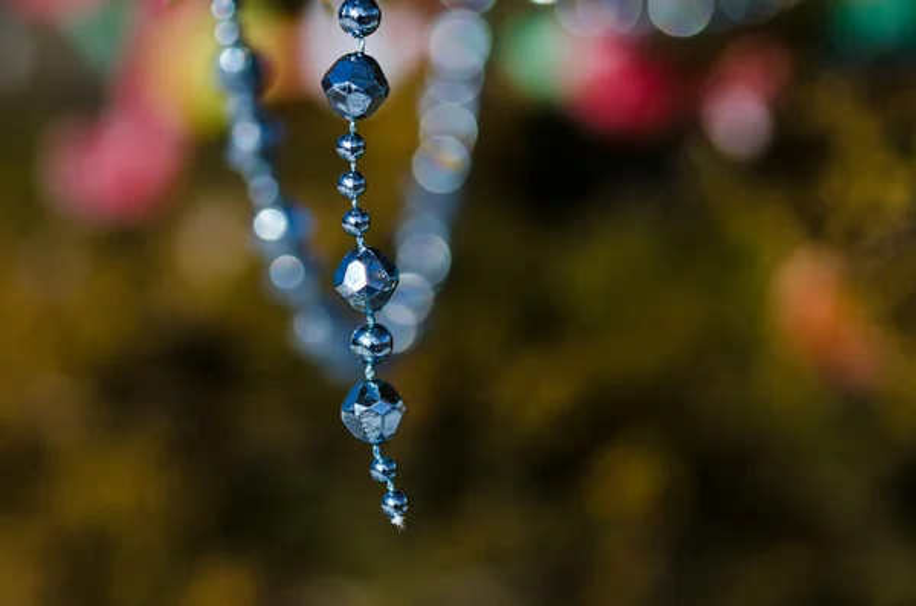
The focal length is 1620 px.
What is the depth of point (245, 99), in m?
0.374
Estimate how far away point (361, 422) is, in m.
0.299
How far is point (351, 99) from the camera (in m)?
0.287
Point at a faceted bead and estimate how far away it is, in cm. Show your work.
Pixel: (354, 86)
Edge pixels: (351, 119), (359, 52)
Apparent size = √((359 - 351)² + (119 - 52)²) = 67 px
Real size ≈ 1.2 cm
Depth = focal length · real size / apparent size = 1620 · 1.2 / 67 = 29.0 cm
